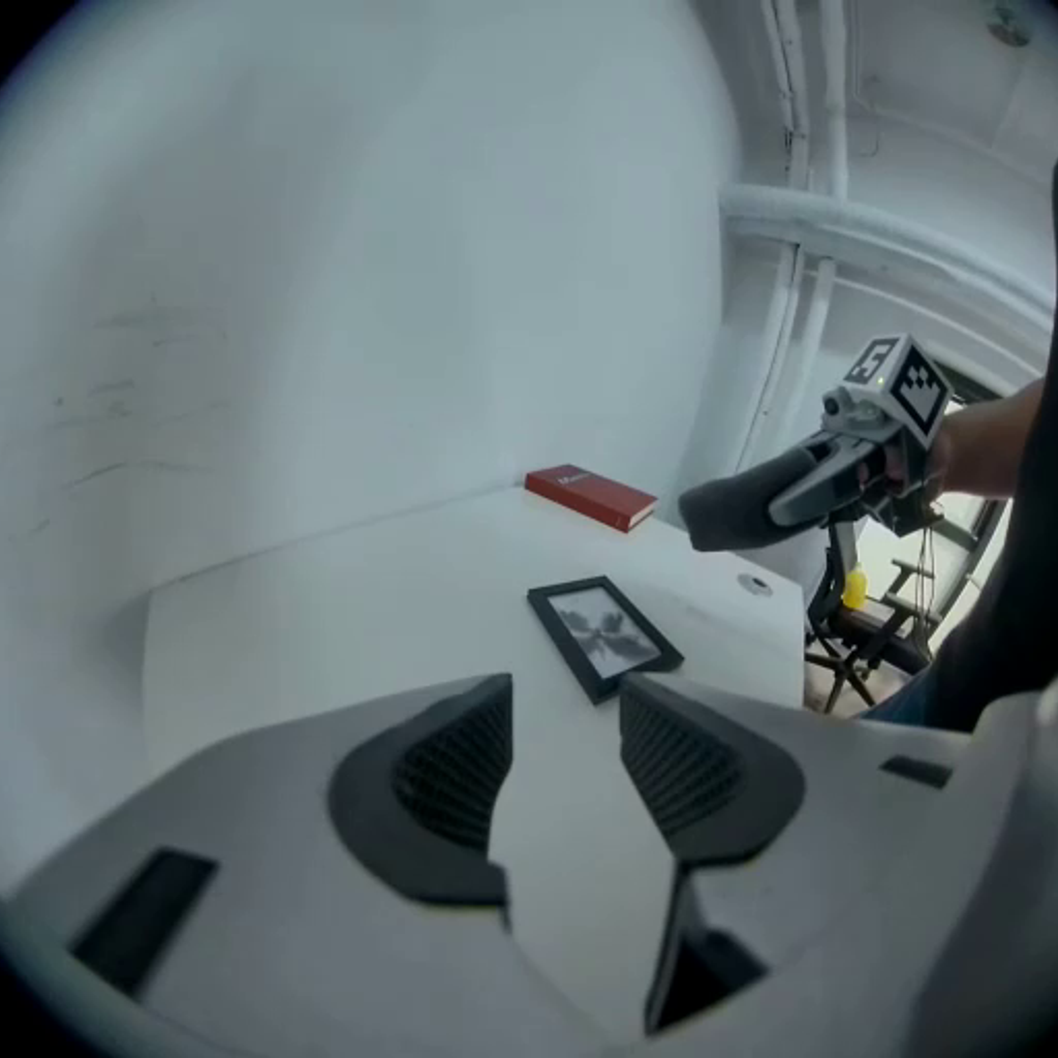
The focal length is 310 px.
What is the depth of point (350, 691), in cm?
21.3
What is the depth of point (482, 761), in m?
0.074
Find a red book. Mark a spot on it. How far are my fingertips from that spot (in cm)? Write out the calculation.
Where the fingertips would meet: at (586, 670), depth ≈ 11.0 cm
Red book: at (596, 496), depth ≈ 63.2 cm
Ahead = object depth − fingertip depth = 63.2 − 11.0 = 52.2 cm
Right of the fingertips ≈ 5.5 cm
Down from the fingertips ≈ -11.6 cm
Straight-line distance = √(ahead² + right² + down²) = √(52.2² + 5.5² + (-11.6)²) = 53.8 cm
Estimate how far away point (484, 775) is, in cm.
7.3
